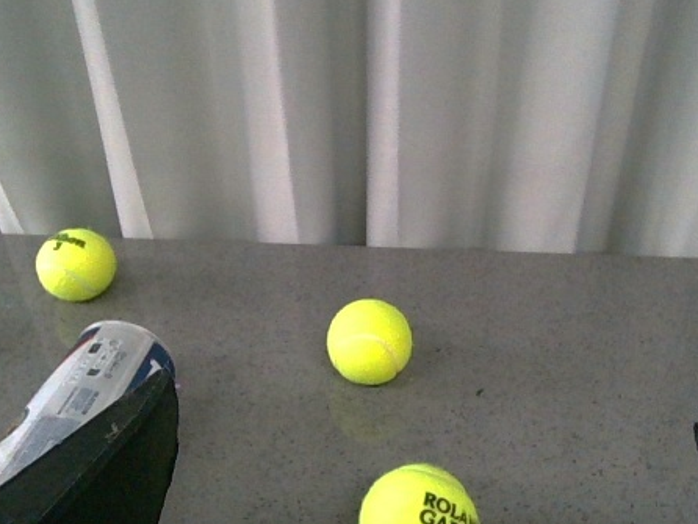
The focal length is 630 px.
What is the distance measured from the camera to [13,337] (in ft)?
1.864

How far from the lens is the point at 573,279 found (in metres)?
0.640

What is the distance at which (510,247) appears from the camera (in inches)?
27.89

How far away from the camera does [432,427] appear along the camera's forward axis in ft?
1.529

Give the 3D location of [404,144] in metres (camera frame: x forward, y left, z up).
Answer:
(0.626, -0.056, 0.119)

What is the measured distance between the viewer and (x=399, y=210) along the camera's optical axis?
0.668 m

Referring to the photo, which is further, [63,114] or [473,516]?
[63,114]

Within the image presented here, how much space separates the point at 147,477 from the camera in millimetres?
91

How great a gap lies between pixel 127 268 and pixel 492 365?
389mm

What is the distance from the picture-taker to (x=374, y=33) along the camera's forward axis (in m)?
0.581

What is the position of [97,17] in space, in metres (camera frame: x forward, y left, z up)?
(0.573, 0.229, 0.224)

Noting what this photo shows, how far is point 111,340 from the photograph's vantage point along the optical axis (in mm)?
418

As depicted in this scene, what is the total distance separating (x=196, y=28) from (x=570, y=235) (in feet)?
1.473

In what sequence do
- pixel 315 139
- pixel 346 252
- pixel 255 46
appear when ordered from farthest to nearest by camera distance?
1. pixel 346 252
2. pixel 315 139
3. pixel 255 46

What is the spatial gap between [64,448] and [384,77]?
55.6 centimetres

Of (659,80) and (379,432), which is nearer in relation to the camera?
(379,432)

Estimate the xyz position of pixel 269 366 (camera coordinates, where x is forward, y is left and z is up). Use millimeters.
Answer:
(528, 66, -88)

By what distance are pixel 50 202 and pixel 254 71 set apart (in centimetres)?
30.1

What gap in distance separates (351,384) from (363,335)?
5.6cm

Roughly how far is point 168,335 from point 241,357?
0.077 m

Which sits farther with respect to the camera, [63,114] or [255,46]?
[63,114]

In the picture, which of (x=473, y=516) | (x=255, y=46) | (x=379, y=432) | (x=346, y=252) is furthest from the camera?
(x=346, y=252)

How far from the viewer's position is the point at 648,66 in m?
0.610
